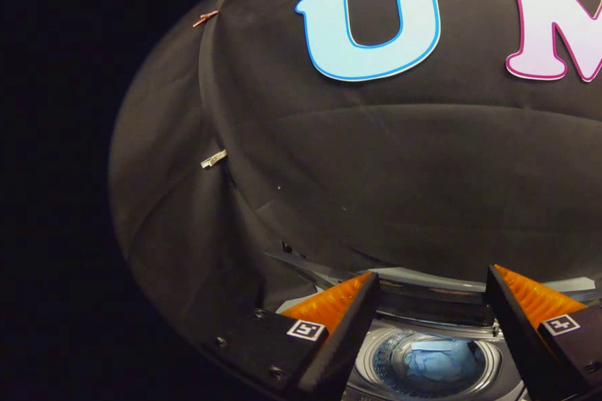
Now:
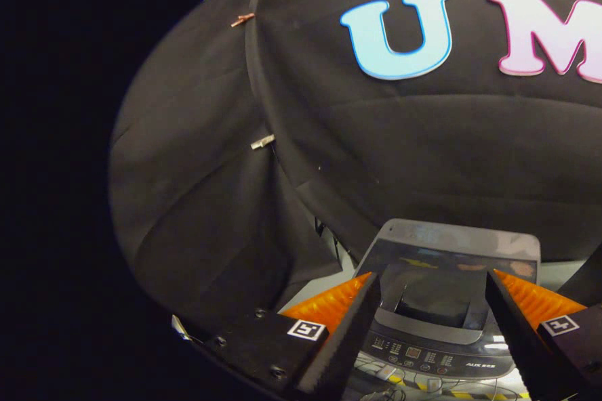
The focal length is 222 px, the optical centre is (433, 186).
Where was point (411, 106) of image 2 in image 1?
[380, 118]
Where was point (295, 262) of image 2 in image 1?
[266, 284]
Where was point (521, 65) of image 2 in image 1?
[537, 66]
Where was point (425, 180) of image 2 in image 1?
[400, 209]
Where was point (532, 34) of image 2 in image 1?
[554, 26]
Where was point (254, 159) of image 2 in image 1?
[206, 179]
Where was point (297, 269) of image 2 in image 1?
[269, 291]
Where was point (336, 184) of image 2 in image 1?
[298, 207]
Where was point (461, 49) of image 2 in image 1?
[453, 41]
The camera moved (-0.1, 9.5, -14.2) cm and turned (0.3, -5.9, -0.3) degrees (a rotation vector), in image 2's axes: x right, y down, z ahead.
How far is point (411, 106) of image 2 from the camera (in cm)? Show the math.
Same point in image 1: (380, 118)
Lens distortion: too large to triangulate
Depth ≈ 56.4 cm
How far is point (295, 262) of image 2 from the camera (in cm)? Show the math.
Same point in image 1: (266, 284)
Lens distortion: too large to triangulate
Depth ≈ 105.1 cm
